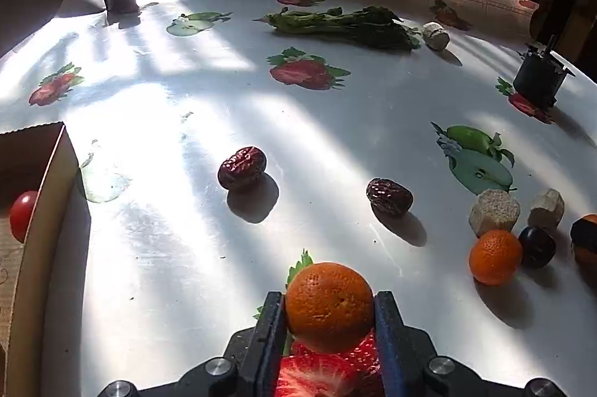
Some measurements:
Going straight from the tangerine @ column 581, row 251 to the orange @ column 330, row 308 covers 195 mm.
Measured across, the orange @ column 330, row 308 comes to 30 mm.
The true width of the red date @ column 241, row 171 is 20 mm.
The depth of the orange @ column 330, row 308 is 107 mm.
